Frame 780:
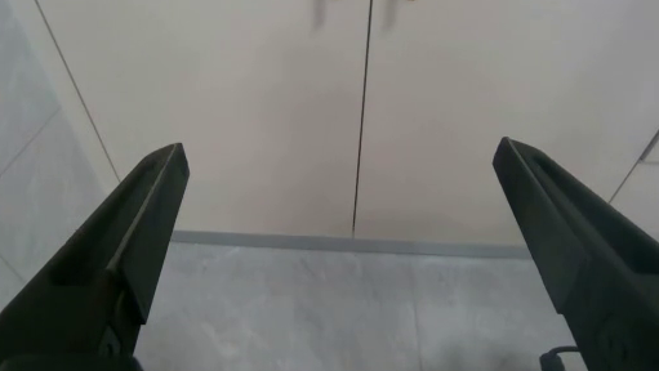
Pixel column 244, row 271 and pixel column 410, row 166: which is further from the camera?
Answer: pixel column 244, row 271
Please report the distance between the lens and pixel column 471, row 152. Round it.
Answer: 61 cm
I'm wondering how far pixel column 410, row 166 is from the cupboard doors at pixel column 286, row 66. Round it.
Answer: 24 cm
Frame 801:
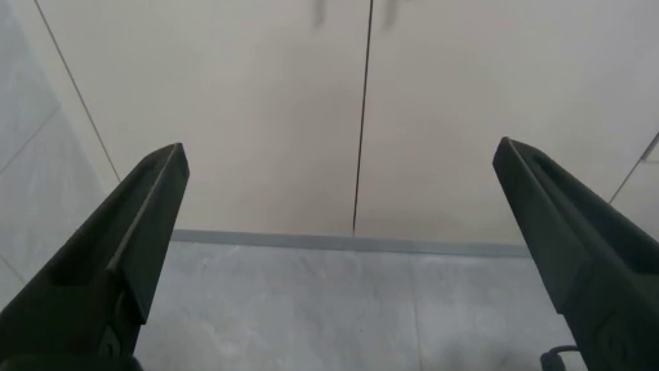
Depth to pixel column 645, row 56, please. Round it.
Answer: 50 cm
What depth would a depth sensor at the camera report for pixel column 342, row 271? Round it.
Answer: 84 cm
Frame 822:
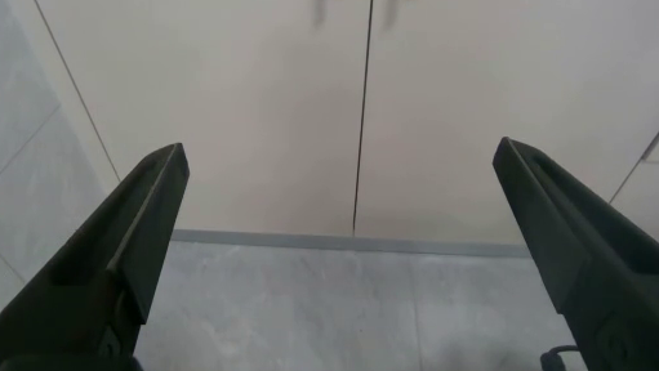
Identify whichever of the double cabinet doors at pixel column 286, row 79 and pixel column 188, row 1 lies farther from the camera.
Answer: the double cabinet doors at pixel column 286, row 79
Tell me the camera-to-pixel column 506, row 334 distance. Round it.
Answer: 76 cm
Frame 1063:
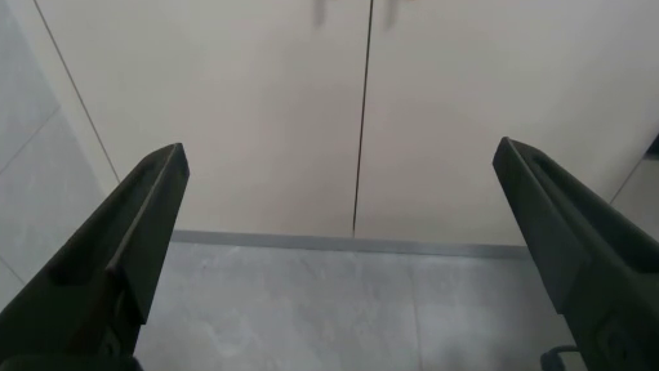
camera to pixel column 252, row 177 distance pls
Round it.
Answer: 66 cm
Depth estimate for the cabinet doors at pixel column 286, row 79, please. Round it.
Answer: 53 cm
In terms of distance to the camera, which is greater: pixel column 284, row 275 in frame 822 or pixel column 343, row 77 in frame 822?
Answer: pixel column 284, row 275 in frame 822
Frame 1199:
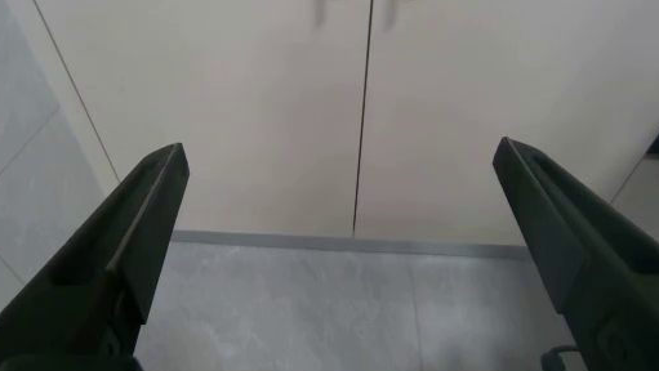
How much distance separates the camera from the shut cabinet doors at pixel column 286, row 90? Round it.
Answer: 54 cm
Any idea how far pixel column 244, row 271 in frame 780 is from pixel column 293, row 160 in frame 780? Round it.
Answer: 31 cm
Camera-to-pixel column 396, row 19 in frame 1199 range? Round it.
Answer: 47 cm
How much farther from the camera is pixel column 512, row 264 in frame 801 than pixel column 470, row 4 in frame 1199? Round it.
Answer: 41 cm
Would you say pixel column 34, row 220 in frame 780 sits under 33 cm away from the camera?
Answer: no
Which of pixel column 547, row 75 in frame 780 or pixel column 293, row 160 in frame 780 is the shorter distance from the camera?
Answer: pixel column 547, row 75 in frame 780
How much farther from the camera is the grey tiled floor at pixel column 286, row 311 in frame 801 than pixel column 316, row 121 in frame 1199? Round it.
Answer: 20 cm
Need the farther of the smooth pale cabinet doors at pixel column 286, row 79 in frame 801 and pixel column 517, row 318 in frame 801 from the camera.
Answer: pixel column 517, row 318 in frame 801
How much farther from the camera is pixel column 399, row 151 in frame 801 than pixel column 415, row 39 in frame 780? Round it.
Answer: 13 cm
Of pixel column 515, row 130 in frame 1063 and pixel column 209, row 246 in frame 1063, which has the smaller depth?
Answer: pixel column 515, row 130 in frame 1063
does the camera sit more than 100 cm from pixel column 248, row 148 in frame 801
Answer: no
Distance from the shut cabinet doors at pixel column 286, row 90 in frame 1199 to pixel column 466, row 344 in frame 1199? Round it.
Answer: 54 cm
